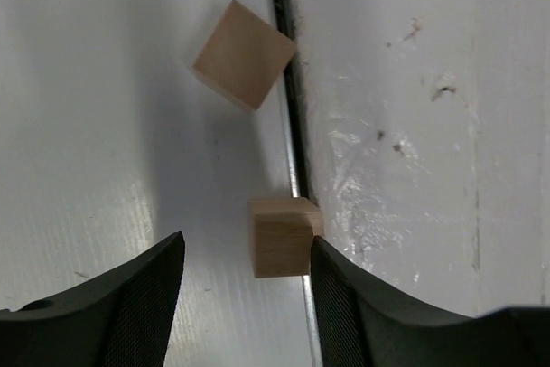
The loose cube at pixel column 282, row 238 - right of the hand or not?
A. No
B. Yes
B
